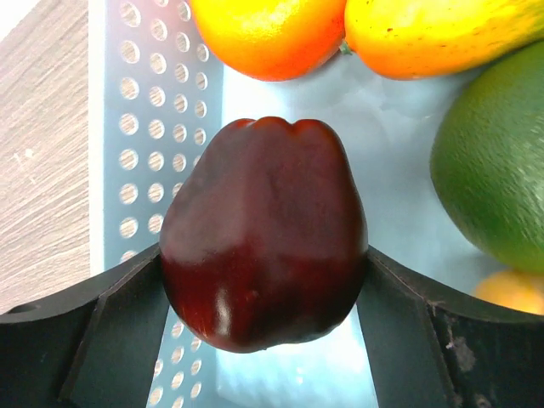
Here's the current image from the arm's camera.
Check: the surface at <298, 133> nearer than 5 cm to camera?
No.
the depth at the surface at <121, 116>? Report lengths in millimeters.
134 mm.
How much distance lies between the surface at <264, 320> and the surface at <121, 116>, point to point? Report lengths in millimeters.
98 mm.
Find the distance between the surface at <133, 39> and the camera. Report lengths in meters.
0.136 m.
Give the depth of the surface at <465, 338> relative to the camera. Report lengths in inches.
2.6 in.
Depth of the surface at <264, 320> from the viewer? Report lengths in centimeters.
9.9 cm.
